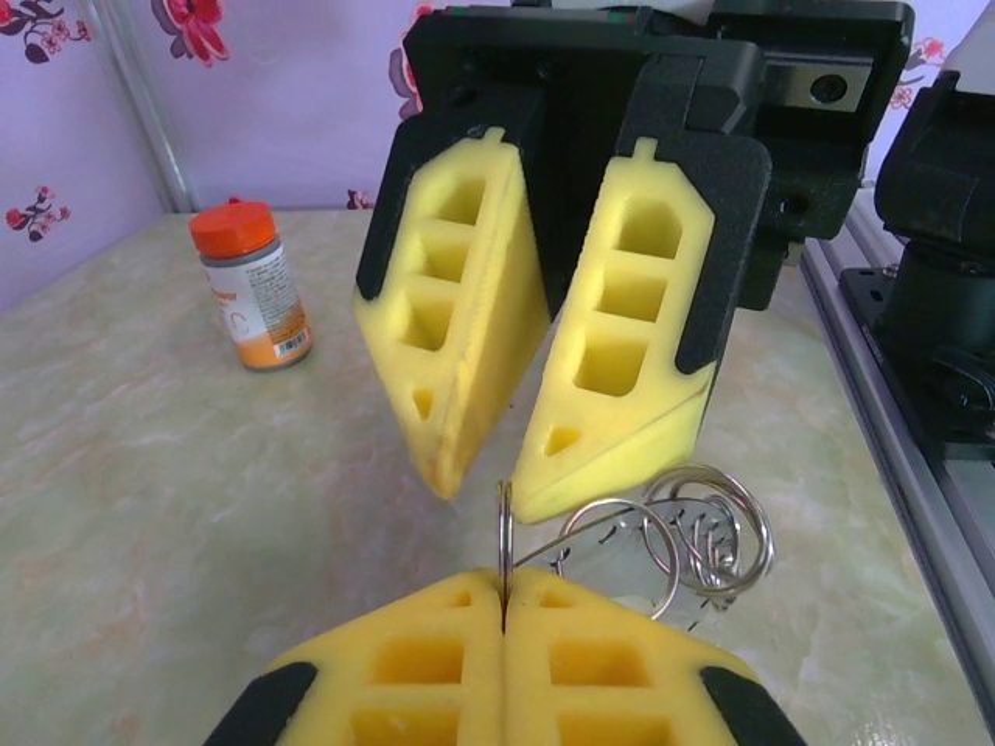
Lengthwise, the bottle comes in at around 12 cm.
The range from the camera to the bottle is 38 cm.
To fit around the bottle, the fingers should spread 5 cm.
